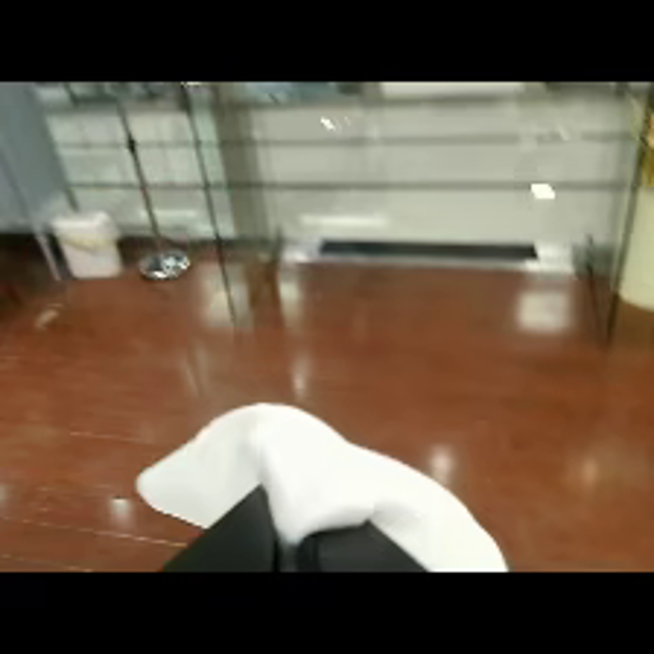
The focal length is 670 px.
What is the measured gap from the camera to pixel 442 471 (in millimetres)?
942
